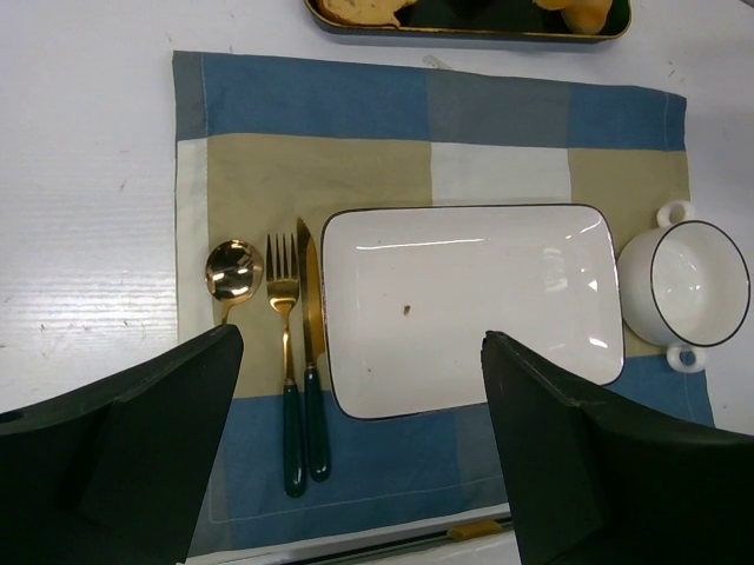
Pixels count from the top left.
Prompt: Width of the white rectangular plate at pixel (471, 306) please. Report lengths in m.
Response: 0.157 m

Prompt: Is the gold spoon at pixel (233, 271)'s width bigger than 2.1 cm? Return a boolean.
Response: true

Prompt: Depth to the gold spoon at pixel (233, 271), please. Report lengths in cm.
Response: 32.8 cm

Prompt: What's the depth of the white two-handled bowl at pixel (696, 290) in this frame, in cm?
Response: 42.8 cm

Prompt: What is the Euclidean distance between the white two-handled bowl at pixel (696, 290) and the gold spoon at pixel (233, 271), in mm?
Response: 413 mm

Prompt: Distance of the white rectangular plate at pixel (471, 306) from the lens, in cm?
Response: 37.9 cm

